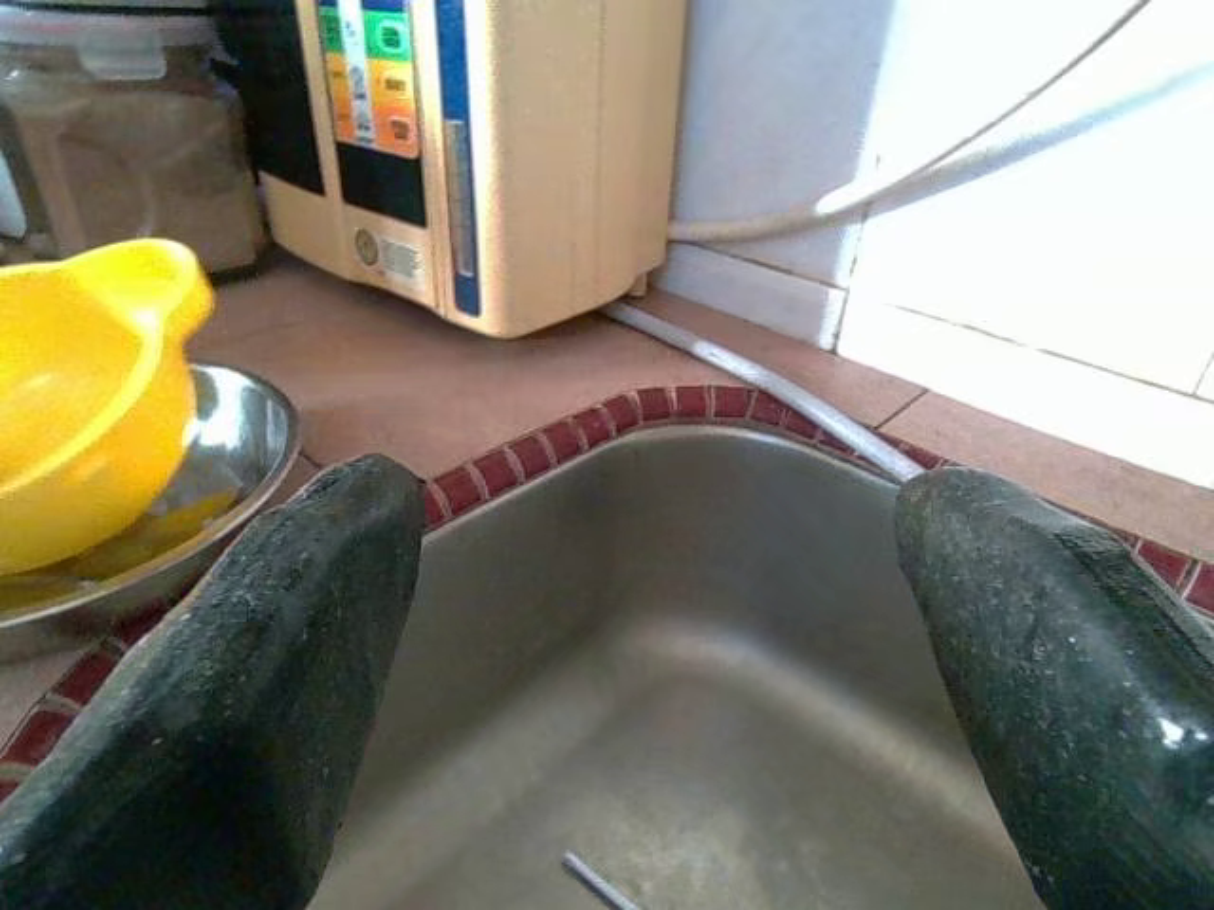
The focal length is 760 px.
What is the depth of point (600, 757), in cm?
37.9
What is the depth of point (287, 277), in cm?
47.3
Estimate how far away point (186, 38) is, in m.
0.41
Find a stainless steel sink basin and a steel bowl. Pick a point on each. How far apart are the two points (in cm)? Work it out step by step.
Stainless steel sink basin: at (664, 673), depth ~ 40.7 cm
Steel bowl: at (241, 454), depth ~ 27.9 cm
Offset in the image plane ~ 20.5 cm
Depth offset = 40.7 - 27.9 = 12.8 cm
Distance = sqrt(offset in the image plane**2 + depth offset**2) = sqrt(20.5**2 + 12.8**2) = 24.2 cm
